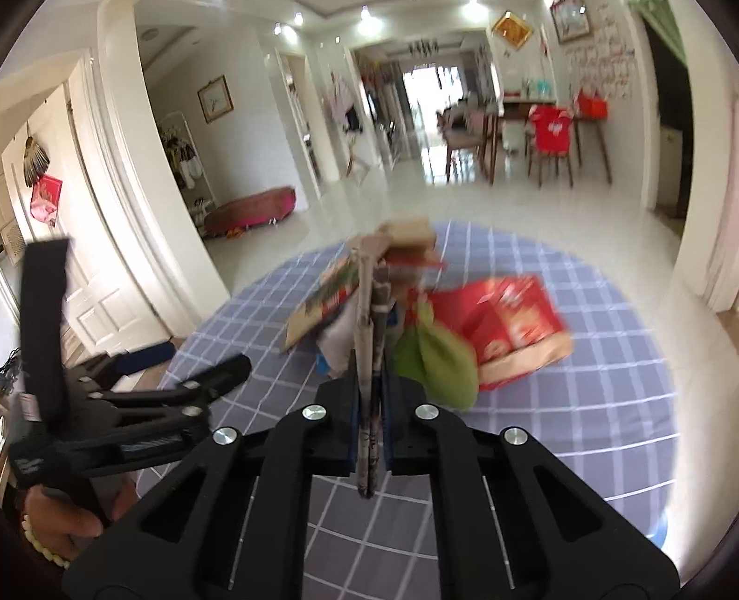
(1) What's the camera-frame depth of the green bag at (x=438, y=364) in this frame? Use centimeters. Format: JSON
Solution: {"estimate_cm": 16.8}
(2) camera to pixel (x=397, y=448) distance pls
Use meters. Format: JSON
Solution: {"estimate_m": 0.071}
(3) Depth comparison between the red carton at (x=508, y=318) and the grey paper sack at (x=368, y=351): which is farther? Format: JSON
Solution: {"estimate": "red carton"}
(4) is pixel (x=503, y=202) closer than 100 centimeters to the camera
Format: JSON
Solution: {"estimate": false}
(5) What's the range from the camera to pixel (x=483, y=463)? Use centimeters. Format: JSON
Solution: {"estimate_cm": 6.7}
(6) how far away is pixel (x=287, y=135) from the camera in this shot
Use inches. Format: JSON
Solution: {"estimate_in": 103.9}
